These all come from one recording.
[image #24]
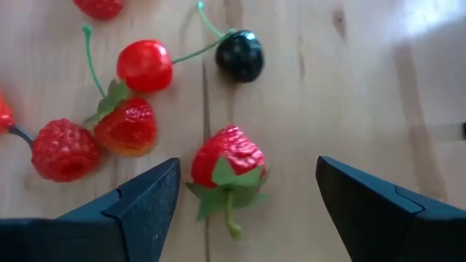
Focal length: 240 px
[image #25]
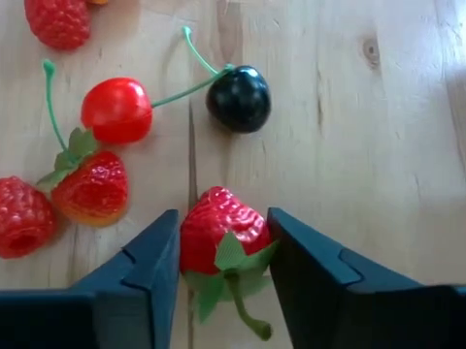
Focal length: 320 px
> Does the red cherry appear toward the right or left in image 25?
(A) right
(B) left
(B)
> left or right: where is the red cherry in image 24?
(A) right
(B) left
(B)
